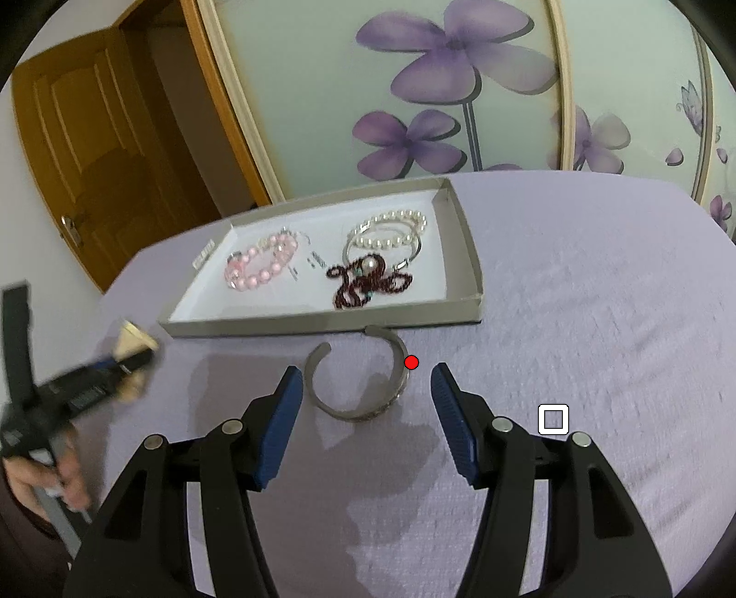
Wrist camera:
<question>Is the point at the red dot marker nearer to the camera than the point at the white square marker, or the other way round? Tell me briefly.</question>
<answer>That would be the point at the white square marker.</answer>
